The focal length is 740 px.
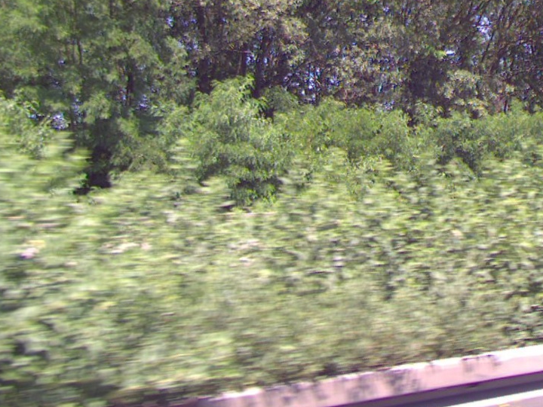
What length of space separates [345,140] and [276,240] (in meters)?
27.5

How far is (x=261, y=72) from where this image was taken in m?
37.0

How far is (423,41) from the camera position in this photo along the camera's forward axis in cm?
3378

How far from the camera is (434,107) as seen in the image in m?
33.3

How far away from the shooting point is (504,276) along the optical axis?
3.36 meters

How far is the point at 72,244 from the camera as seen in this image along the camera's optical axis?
2.55m

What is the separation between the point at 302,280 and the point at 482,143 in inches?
1184

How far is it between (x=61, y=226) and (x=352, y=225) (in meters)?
1.94

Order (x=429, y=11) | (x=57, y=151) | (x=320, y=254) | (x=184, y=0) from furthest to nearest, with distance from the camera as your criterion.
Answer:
(x=429, y=11) → (x=184, y=0) → (x=320, y=254) → (x=57, y=151)

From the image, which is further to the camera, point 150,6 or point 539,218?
point 150,6

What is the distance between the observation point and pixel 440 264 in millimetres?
3301

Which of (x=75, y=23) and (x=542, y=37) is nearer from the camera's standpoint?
(x=75, y=23)

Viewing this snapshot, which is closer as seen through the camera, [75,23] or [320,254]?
[320,254]

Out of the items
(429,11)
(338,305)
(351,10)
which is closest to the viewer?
(338,305)

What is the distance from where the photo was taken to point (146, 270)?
9.93 ft

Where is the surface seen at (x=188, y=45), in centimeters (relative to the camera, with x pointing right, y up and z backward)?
(-345, 651, -3217)

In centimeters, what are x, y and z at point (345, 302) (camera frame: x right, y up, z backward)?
(31, -38, -301)

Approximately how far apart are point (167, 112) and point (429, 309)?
2394cm

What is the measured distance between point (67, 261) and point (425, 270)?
6.63ft

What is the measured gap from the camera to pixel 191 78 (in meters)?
32.2

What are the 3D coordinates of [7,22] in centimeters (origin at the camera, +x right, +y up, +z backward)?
(-809, 545, -2400)

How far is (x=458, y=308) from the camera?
9.71 ft

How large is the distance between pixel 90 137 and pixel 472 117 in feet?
52.6
